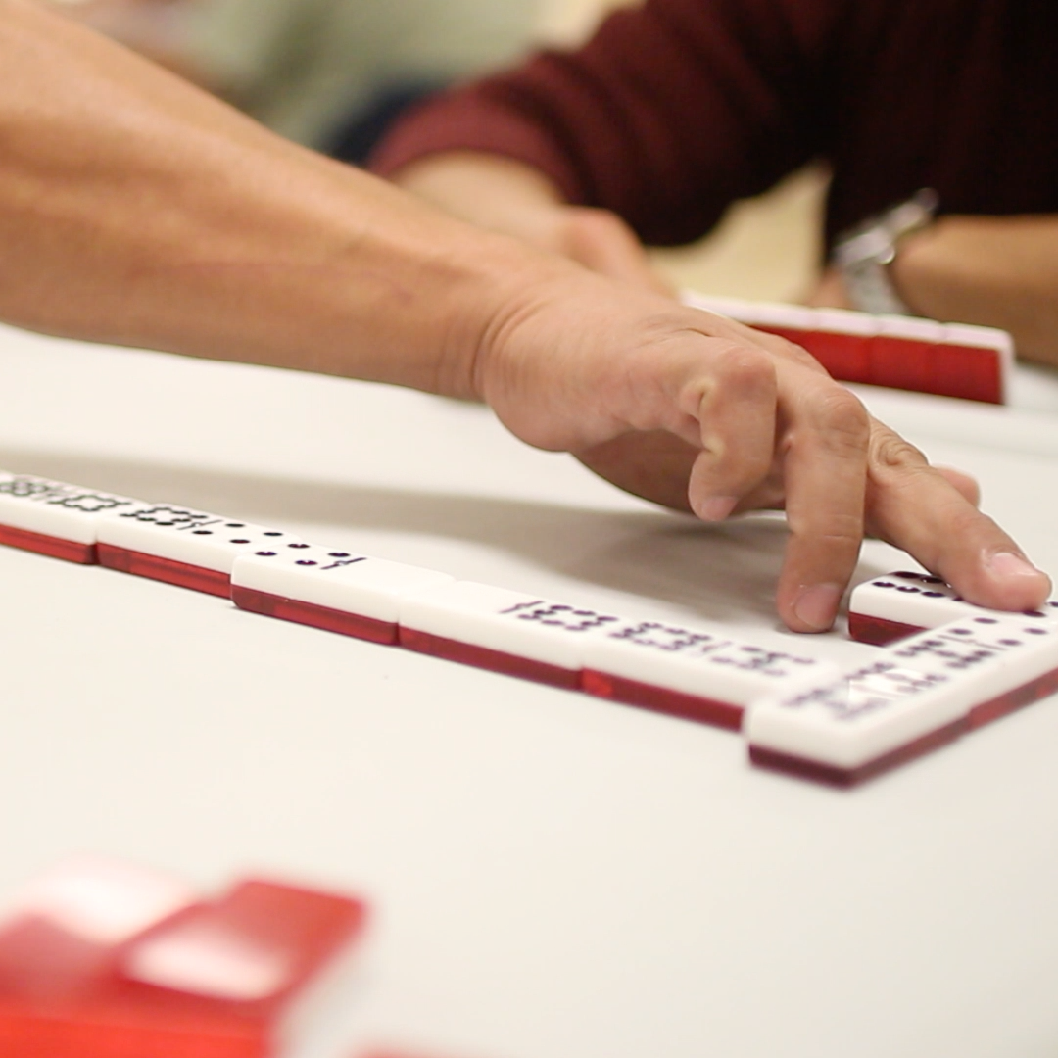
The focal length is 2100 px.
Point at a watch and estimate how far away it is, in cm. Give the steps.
Position in the image: (881, 253)
Edge pixels: (853, 307), (924, 187)
Apparent size = sqrt((924 - 853)**2 + (307 - 187)**2) = 139 px
Actual size ~ 4.8 cm
Distance from the camera = focal length * actual size / apparent size = 2100 * 4.8 / 139 = 72.5 cm
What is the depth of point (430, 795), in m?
0.33
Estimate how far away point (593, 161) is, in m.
0.89
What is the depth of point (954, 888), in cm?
31.8
